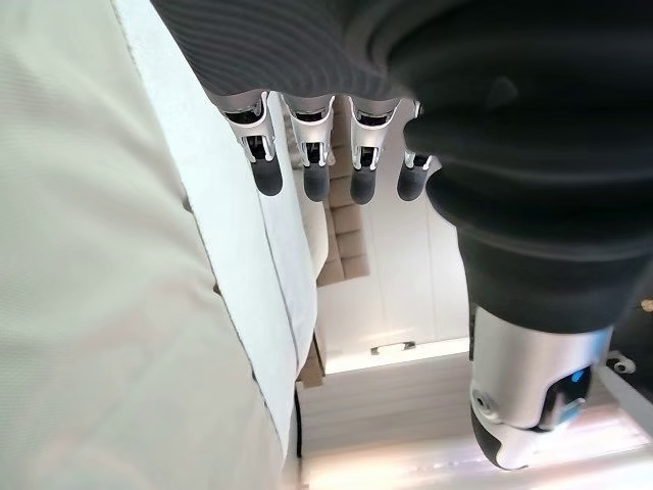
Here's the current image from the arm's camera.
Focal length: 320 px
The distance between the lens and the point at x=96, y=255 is 13 inches.
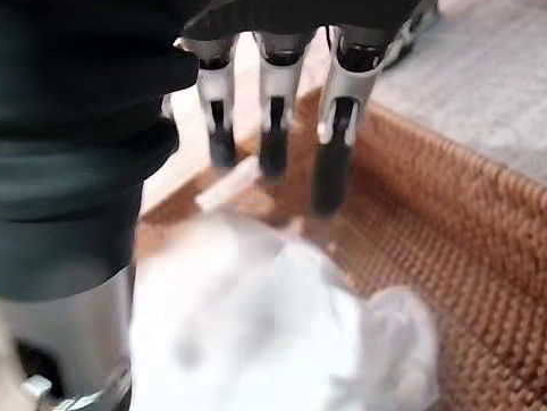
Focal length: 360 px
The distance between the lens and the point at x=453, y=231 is 13 inches.
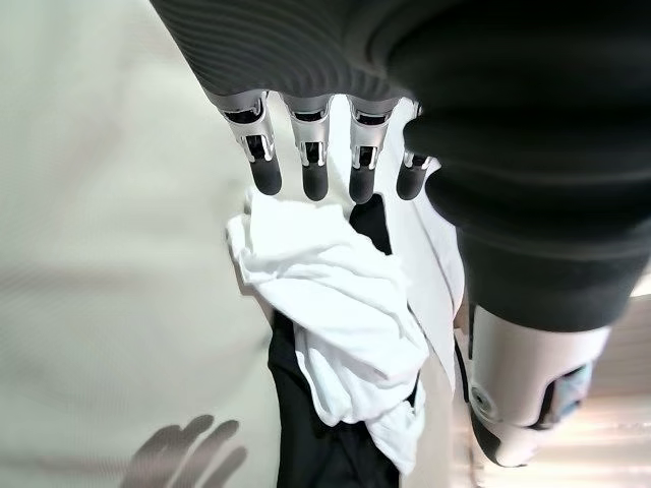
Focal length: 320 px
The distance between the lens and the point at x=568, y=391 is 3 inches.
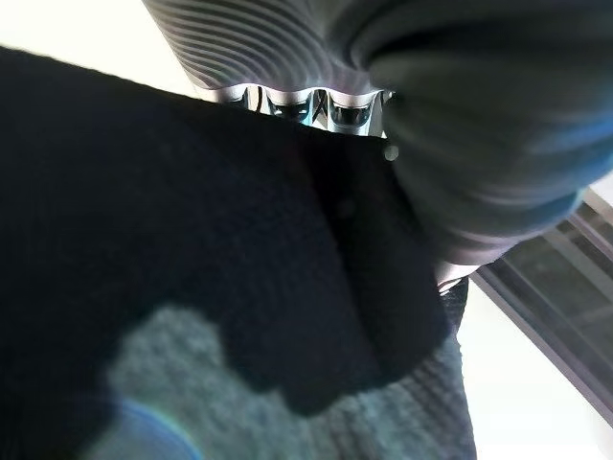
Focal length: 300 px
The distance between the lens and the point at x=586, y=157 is 2 inches.
